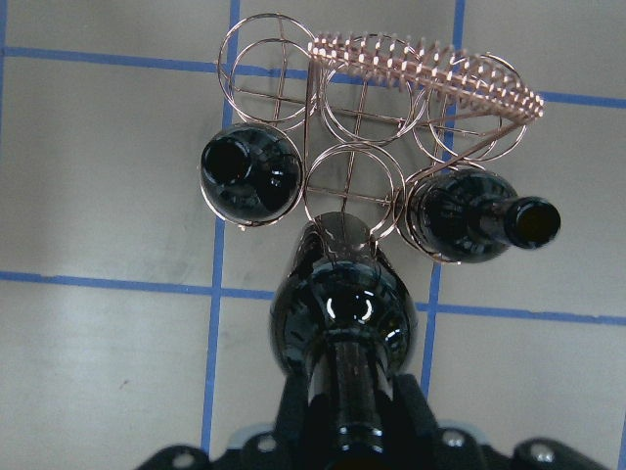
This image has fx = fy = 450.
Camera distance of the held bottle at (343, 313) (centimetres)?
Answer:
approximately 19.4 centimeters
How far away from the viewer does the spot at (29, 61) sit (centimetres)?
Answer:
approximately 47.0 centimeters
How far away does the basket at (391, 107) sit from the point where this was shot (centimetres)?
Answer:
approximately 47.9 centimeters
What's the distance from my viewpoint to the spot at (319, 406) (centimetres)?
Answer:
approximately 13.6 centimeters
